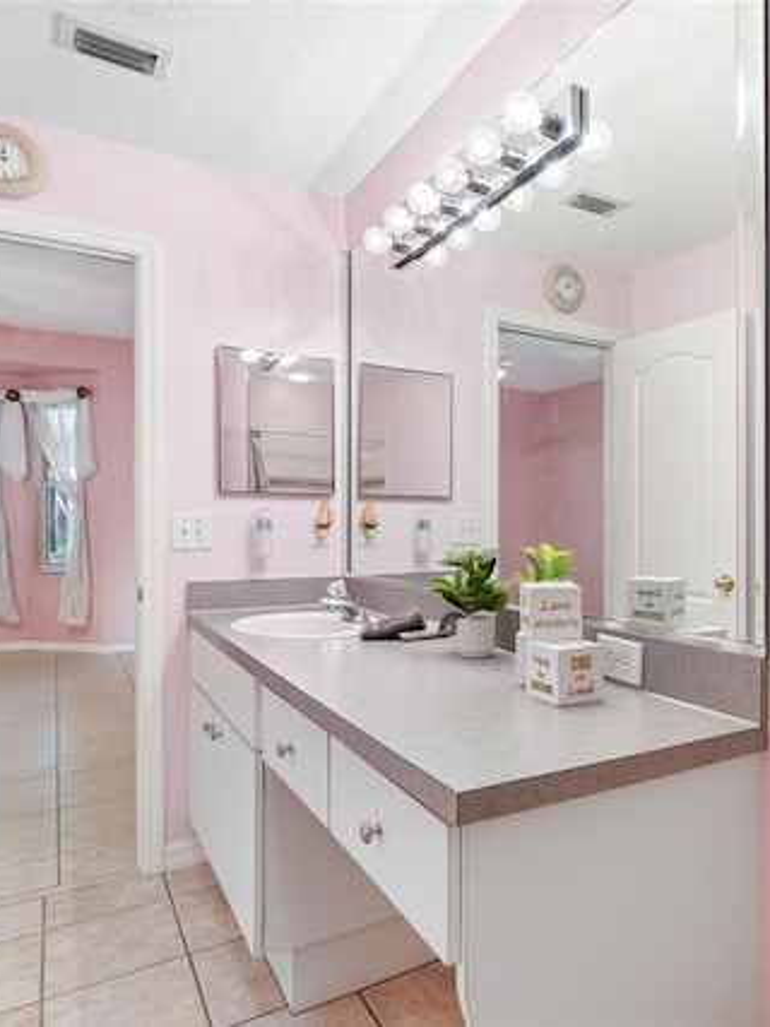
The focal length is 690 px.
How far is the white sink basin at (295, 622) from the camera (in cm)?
208.4
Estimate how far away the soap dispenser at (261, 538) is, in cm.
235.0
